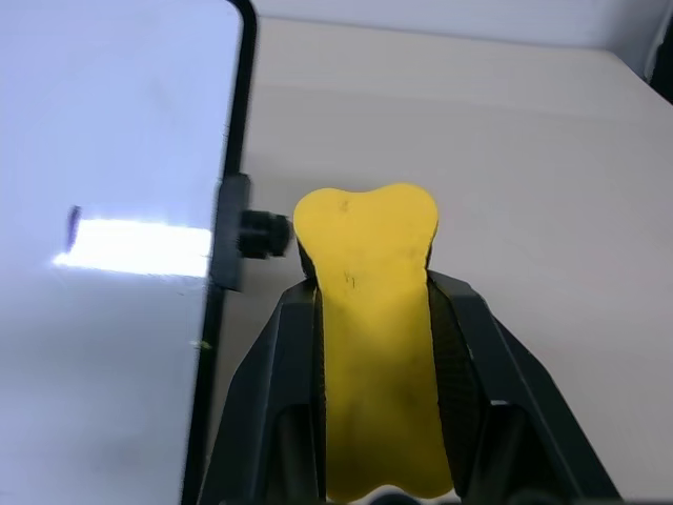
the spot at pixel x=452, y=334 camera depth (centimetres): 7.6
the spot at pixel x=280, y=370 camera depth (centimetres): 6.5
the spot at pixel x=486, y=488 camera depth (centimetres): 6.7
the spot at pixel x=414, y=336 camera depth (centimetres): 8.7
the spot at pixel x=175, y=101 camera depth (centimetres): 12.7
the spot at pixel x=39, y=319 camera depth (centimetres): 11.6
